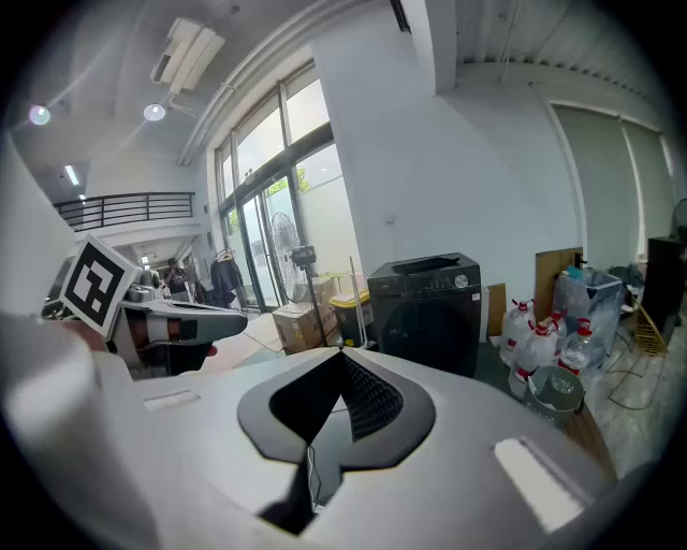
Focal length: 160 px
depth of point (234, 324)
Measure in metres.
0.15 metres.
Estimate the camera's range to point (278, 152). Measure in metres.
2.22 metres.
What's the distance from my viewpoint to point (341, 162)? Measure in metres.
1.52 metres.
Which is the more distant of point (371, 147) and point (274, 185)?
Point (274, 185).
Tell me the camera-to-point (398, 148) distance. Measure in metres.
1.27 metres.
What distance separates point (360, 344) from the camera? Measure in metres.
1.50 metres.
